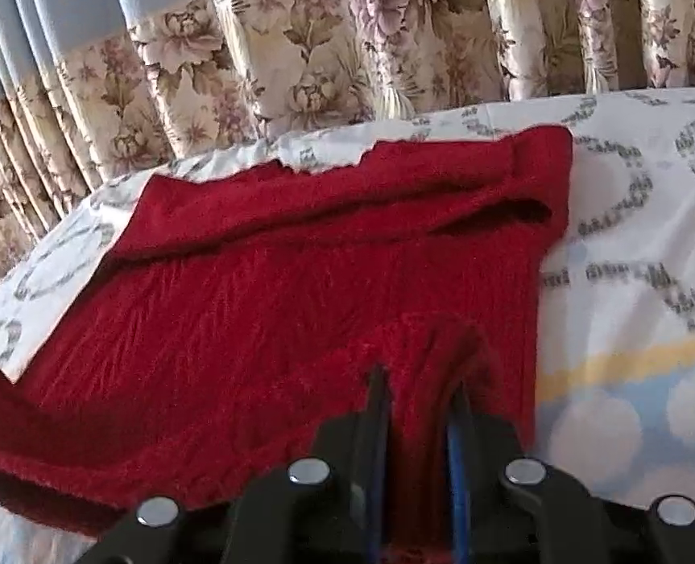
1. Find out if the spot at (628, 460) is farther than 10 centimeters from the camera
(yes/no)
Yes
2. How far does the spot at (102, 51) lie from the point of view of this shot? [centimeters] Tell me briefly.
The depth of the spot at (102, 51) is 85.1 centimeters.
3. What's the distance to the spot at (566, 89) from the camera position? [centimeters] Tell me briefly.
The spot at (566, 89) sits 65.7 centimeters from the camera.
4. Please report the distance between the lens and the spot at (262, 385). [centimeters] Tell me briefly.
Looking through the camera, the spot at (262, 385) is about 29.2 centimeters away.
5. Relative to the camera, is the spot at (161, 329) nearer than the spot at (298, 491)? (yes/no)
No
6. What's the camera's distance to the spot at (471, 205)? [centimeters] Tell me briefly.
The camera sees the spot at (471, 205) at a depth of 33.3 centimeters.
